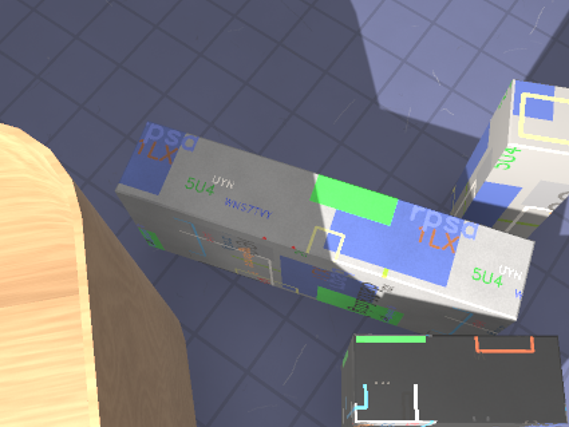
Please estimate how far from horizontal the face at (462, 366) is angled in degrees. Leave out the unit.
0
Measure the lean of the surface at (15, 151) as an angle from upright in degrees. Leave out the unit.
0
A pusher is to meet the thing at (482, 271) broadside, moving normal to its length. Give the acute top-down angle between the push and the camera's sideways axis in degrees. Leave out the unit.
68
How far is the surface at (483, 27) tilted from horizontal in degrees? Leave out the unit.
0
